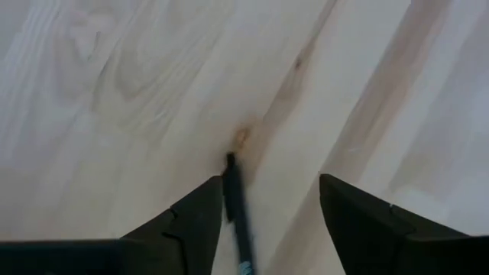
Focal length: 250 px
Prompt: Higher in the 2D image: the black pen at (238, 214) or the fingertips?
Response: The fingertips are higher in the 2D image.

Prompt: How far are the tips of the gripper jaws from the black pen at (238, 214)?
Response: It measures 2 in.

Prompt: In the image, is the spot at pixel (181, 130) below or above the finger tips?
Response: In the image, the spot at pixel (181, 130) is above the finger tips.

